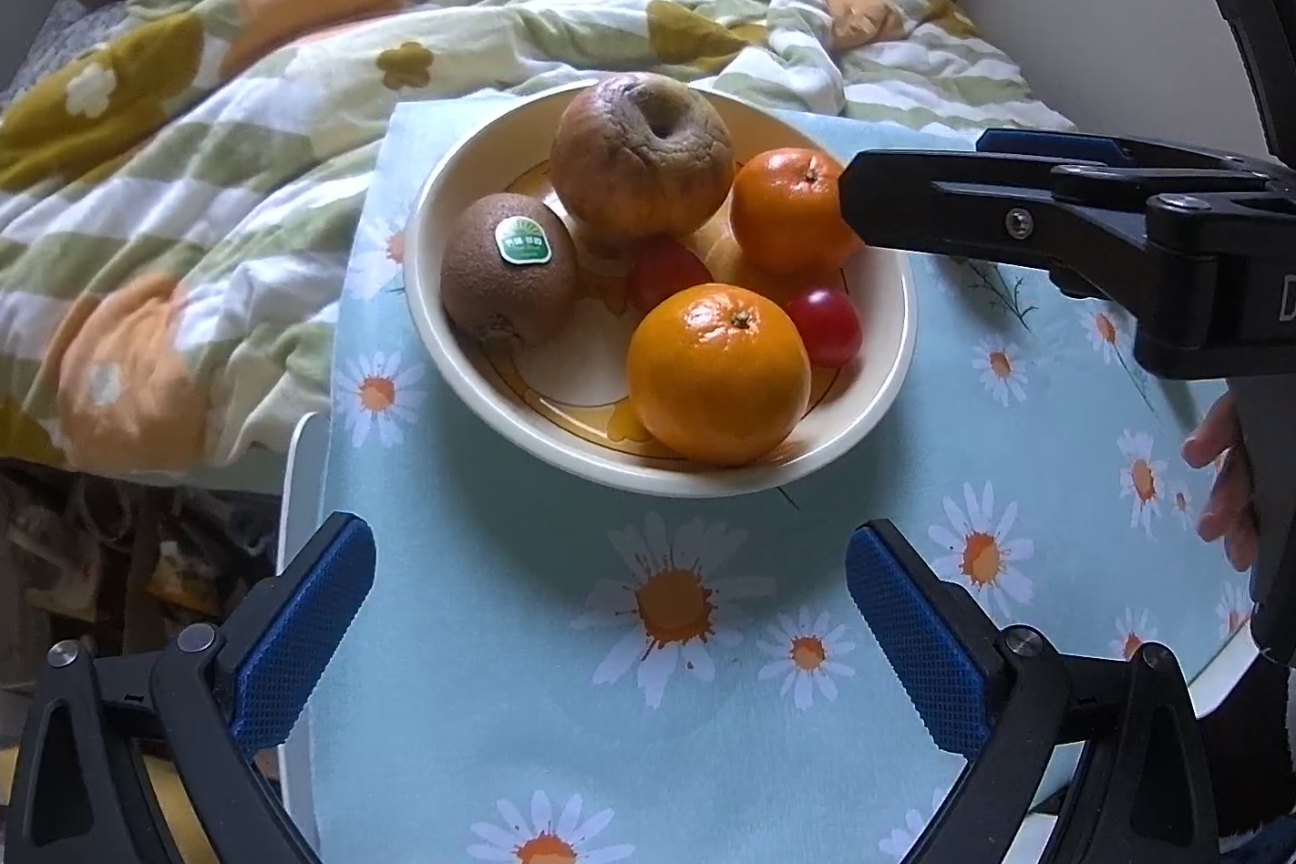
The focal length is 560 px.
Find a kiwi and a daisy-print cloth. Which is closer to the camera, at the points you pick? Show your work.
Kiwi: at (508, 276), depth ≈ 17.9 cm
Daisy-print cloth: at (594, 716), depth ≈ 15.3 cm
Comparison: 15.3 < 17.9
Closer to the camera: daisy-print cloth
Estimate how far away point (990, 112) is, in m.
0.67
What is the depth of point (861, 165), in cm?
9.4
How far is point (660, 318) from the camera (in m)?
0.17
